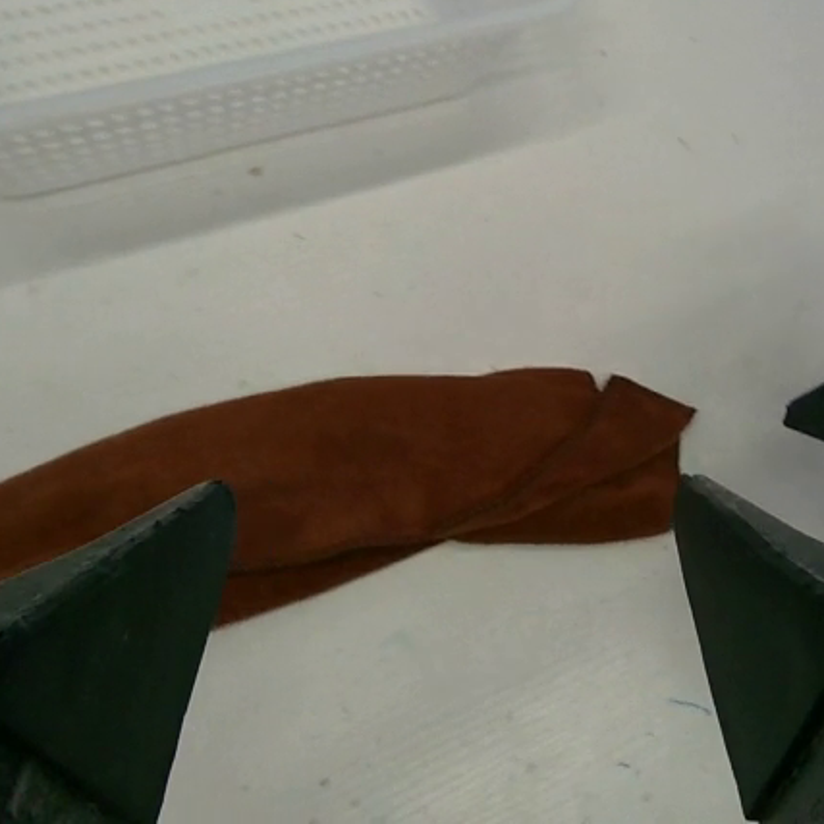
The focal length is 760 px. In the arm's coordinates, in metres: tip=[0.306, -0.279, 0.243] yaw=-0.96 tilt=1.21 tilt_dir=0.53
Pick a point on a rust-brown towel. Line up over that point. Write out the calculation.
Rust-brown towel: at (357, 471)
Spot straight below the gripper: (370, 584)
Offset right in the image ≈ -0.010 m
Offset up in the image ≈ 0.051 m
Image right, in the arm's axes = (cos(yaw), sin(yaw)) = (cos(-0.96), sin(-0.96)) = (0.574, -0.819)
Image up, in the arm's axes = (-sin(yaw), cos(yaw)) = (0.819, 0.574)
Move = offset right · image right + offset up · image up = -0.010 · (0.574, -0.819) + 0.051 · (0.819, 0.574) = (0.036, 0.037) m
Target = tip + move = (0.306, -0.279) + (0.036, 0.037) = (0.342, -0.242) m
Length of the move = √(0.036² + 0.037²) = 0.052 m
Lined up before the move (within 0.02 m)? 0.052 ≥ 0.02, so no
